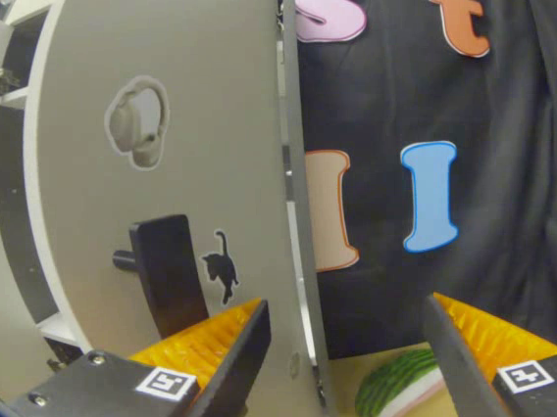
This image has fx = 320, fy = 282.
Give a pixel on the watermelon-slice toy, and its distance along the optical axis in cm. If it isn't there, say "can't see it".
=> x=399, y=384, 51.3 centimeters
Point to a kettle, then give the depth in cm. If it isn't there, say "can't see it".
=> can't see it
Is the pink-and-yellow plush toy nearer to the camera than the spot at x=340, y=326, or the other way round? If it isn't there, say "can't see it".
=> can't see it
